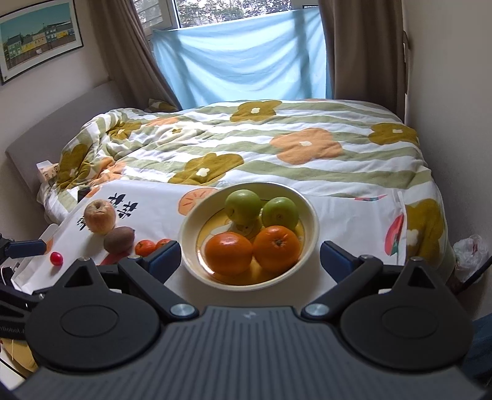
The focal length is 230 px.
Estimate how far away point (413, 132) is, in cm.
81.5
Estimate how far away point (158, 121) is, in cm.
132.9
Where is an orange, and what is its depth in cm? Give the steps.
Pixel: (275, 246)
Edges: (260, 265), (293, 232)
Apparent span = √((293 − 260)² + (265 − 232)²) = 47 px
Physical span ≈ 5.8 cm
Depth = focal length × physical span ÷ apparent span = 230 × 5.8 ÷ 47 = 28.4 cm
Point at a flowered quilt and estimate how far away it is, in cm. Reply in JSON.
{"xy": [320, 147], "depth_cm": 85.4}
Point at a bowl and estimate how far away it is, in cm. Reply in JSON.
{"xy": [192, 227], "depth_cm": 35.3}
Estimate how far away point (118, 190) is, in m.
0.529
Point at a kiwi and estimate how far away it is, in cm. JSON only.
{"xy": [118, 241], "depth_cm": 34.6}
